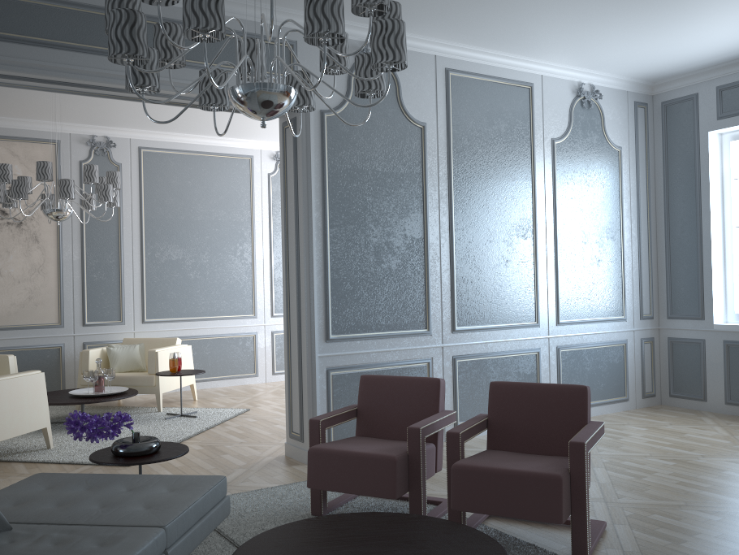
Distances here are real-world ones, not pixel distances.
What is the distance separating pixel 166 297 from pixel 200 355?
0.73m

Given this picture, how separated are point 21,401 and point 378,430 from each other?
2.57 m

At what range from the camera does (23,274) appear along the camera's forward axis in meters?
6.84

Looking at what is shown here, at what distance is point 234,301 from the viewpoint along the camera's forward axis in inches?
315

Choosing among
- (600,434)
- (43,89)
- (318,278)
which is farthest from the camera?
(318,278)

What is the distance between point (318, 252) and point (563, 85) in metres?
2.57

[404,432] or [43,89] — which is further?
[43,89]

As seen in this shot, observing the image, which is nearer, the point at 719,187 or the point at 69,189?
the point at 69,189

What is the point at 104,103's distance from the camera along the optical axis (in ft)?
20.8

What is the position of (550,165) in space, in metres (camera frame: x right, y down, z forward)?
(1.39, -0.86, 5.56)

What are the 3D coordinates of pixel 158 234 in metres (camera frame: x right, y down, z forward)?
(-2.22, -0.45, 7.55)

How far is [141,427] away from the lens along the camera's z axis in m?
5.64

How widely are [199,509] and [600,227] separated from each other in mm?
4354

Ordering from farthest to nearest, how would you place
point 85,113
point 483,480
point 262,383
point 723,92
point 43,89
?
point 262,383 > point 85,113 > point 723,92 > point 43,89 > point 483,480

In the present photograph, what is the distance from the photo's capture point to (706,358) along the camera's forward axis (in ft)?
19.3

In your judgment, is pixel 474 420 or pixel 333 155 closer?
pixel 474 420

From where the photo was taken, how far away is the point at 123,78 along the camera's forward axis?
3.83 metres

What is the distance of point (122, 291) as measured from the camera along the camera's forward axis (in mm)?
7324

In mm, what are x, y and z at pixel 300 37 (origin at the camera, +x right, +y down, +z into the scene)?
(-421, -1468, 4407)

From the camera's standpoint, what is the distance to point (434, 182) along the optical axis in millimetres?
4949

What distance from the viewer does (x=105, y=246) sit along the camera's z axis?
7256mm

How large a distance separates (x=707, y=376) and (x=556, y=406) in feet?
10.8

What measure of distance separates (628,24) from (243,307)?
496 centimetres
